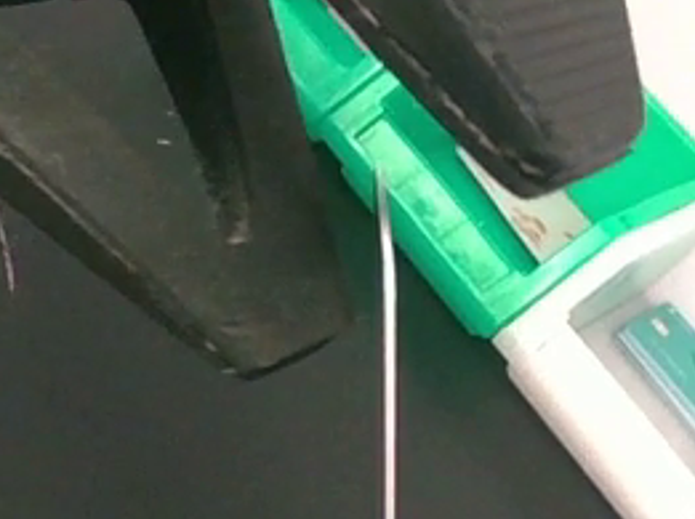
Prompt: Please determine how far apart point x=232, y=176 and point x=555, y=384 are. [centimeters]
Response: 31.6 centimeters

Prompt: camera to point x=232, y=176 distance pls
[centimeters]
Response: 12.2 centimeters

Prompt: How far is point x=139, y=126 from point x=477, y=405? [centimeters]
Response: 18.6 centimeters

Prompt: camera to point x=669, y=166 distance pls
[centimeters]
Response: 53.8 centimeters

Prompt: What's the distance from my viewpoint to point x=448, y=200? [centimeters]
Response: 44.7 centimeters

